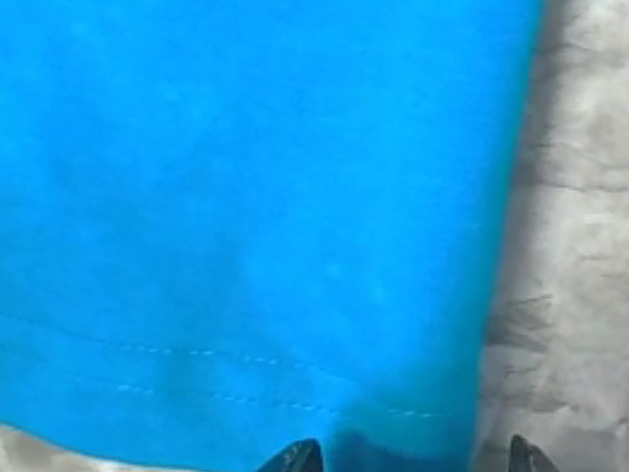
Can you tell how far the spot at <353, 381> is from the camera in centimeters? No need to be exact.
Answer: The spot at <353, 381> lies at roughly 15 centimetres from the camera.
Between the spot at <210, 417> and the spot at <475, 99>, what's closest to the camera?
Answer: Of the two, the spot at <210, 417> and the spot at <475, 99>, the one nearest the camera is the spot at <475, 99>.
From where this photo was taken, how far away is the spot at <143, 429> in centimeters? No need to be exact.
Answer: The z-distance from the camera to the spot at <143, 429> is 17 centimetres.
